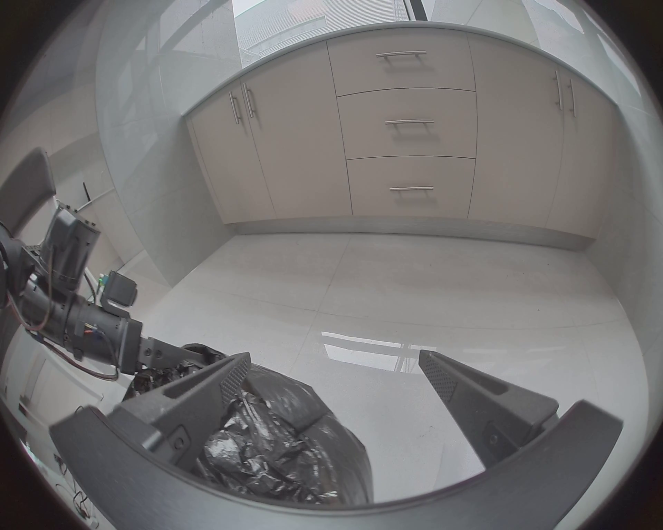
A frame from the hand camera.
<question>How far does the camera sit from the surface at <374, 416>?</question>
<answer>25.9 cm.</answer>
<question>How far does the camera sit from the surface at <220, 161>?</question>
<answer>72.0 cm.</answer>
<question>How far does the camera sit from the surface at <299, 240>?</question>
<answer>86.4 cm.</answer>
